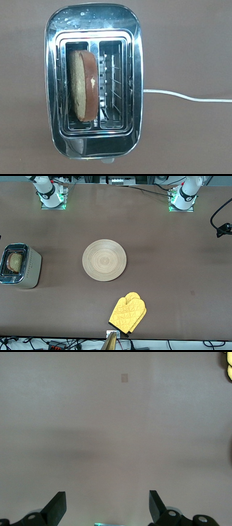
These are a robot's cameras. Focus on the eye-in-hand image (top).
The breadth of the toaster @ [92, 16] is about 15.6 cm.
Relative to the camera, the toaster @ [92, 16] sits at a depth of 35.7 cm.
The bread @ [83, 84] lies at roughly 32.8 cm from the camera.
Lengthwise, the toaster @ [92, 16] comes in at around 24.6 cm.
